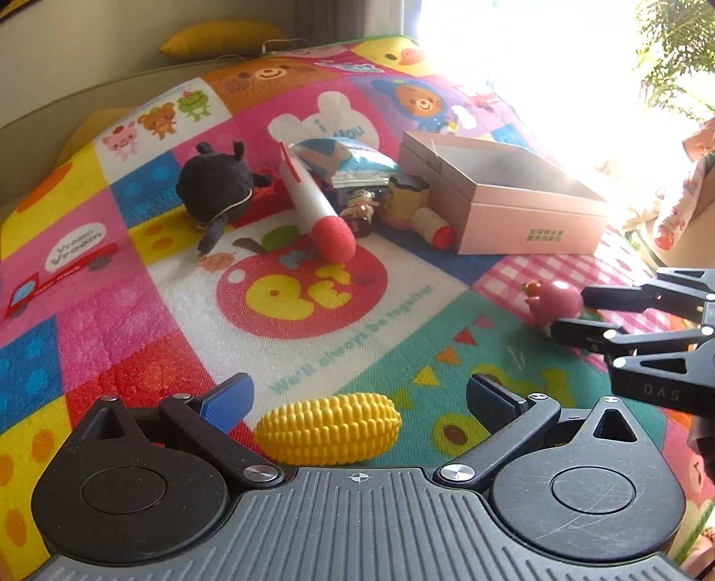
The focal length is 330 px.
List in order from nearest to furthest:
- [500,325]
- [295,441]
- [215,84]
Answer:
[295,441]
[500,325]
[215,84]

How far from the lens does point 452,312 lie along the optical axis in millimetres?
233

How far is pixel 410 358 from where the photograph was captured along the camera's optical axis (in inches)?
7.80

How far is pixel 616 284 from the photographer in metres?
0.280

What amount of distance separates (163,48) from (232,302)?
38.88 inches

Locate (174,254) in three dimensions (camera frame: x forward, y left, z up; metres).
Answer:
(0.269, 0.166, 0.037)

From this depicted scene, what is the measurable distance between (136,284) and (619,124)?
196.5cm

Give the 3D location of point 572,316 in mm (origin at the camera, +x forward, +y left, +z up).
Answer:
(196, -147, -15)

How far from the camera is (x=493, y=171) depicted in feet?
1.463

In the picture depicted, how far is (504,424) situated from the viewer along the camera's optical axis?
10.1 cm

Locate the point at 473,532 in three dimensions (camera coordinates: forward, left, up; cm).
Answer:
(4.3, -1.9, -3.9)

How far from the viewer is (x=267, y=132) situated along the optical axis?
0.405m

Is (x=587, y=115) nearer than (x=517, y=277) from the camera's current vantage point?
No

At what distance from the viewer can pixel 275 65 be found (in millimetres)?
454

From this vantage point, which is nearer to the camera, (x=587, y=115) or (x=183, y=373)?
(x=183, y=373)

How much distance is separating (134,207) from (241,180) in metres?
0.165

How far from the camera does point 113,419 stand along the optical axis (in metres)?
0.075

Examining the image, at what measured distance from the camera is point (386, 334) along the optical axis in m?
0.213

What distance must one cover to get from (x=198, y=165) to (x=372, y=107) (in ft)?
0.970

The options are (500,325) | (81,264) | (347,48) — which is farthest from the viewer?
(347,48)

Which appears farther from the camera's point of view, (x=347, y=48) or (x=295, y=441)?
(x=347, y=48)

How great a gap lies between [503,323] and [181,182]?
314mm

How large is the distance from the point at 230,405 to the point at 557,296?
0.685ft
